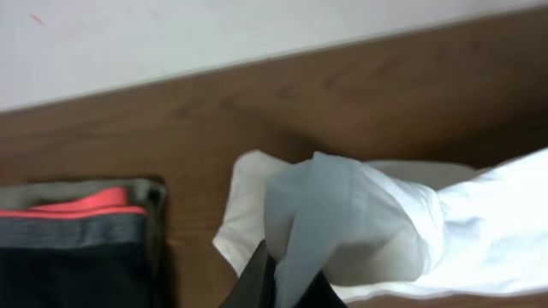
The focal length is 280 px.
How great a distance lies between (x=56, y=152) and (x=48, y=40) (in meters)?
0.195

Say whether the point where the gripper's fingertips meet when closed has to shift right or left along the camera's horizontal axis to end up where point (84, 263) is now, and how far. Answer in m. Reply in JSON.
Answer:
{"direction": "left", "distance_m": 0.222}

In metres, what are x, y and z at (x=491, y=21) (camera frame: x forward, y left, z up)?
(0.598, -0.467, 0.289)

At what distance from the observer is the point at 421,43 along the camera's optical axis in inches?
22.84

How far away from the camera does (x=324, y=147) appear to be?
18.75 inches

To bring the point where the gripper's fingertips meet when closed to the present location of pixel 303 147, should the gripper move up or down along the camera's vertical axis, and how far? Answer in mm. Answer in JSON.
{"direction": "up", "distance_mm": 46}

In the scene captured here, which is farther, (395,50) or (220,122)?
(395,50)

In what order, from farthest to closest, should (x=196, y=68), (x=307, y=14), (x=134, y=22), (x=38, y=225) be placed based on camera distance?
1. (x=196, y=68)
2. (x=307, y=14)
3. (x=134, y=22)
4. (x=38, y=225)

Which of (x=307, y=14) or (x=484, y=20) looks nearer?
(x=307, y=14)

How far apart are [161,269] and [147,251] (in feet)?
0.229

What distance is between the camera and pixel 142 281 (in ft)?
1.024

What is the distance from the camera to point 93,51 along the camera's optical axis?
492 mm

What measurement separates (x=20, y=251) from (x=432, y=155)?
0.574 m

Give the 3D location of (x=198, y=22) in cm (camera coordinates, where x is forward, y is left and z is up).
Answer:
(48.1, 13.5, 23.0)

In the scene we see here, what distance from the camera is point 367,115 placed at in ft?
1.646

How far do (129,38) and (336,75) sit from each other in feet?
1.265

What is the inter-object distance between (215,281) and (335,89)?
0.391 metres

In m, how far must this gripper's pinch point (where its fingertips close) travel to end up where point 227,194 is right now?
0.361

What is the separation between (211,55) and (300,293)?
1.803 ft

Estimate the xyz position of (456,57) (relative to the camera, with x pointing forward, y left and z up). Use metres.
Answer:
(0.554, -0.364, 0.195)

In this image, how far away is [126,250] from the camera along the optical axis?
0.325 m

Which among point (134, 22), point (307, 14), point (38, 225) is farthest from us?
point (307, 14)

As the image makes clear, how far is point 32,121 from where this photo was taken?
0.549 metres

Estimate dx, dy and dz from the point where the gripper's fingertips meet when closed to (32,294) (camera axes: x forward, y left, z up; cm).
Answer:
(19.8, 25.8, -11.6)

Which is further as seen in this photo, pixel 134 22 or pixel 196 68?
pixel 196 68

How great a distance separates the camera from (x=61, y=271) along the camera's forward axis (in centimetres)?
31.1

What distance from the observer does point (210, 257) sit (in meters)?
0.401
